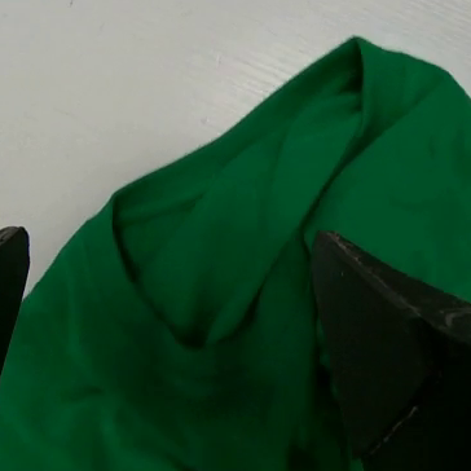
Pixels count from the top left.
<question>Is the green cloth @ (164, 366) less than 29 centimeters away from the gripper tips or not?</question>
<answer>Yes</answer>
